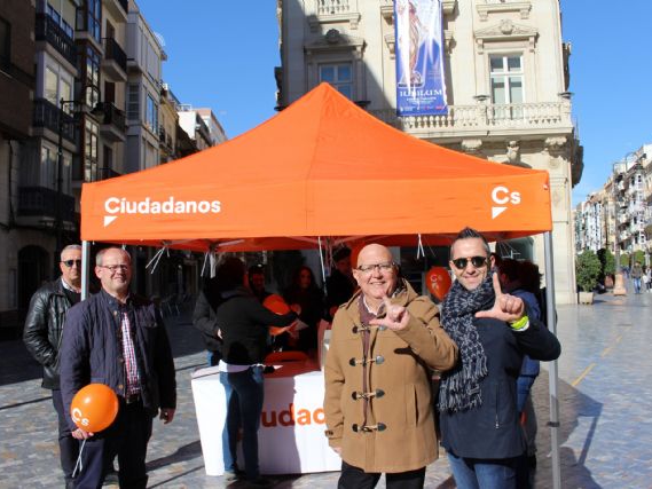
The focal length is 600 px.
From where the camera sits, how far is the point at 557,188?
24.2 metres

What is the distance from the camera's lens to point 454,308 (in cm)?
283

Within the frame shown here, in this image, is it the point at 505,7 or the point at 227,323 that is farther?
the point at 505,7

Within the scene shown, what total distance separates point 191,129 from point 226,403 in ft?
194

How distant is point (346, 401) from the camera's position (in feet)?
9.76

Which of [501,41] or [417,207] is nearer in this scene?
[417,207]

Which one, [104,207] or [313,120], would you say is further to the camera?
[313,120]

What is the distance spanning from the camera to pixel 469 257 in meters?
2.81

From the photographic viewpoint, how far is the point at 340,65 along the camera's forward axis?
26.1 m

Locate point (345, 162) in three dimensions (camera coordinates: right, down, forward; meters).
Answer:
(0.16, -0.69, 5.01)

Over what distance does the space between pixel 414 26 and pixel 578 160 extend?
14441mm

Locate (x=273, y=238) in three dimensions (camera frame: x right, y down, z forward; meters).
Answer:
(-0.74, -0.08, 8.36)

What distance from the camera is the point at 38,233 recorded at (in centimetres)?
2340

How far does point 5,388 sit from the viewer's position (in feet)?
32.2

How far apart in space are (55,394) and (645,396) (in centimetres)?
727

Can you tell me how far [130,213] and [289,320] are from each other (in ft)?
5.00

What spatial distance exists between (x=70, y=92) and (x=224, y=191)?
80.5ft

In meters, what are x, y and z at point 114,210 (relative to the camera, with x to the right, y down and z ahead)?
(-1.69, -0.27, 4.76)

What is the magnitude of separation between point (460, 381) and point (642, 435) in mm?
4544

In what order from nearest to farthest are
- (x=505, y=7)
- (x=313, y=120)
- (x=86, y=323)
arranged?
(x=86, y=323), (x=313, y=120), (x=505, y=7)

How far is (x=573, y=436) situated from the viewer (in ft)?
20.3

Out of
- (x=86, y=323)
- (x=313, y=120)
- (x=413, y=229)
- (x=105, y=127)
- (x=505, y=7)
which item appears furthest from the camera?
(x=105, y=127)

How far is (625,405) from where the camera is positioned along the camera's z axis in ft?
24.6
